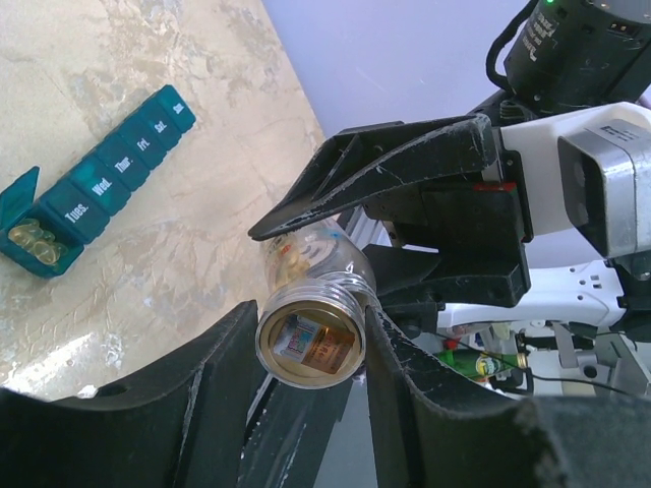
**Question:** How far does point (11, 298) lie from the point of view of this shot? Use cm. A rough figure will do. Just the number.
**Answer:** 24

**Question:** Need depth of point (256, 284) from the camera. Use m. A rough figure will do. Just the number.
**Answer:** 0.44

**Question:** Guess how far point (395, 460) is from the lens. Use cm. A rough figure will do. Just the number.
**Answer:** 8

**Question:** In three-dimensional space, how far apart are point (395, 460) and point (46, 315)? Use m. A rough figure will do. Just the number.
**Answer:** 0.26

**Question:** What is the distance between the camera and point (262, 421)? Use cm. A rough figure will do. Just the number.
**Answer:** 39

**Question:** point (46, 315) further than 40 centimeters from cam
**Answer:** no

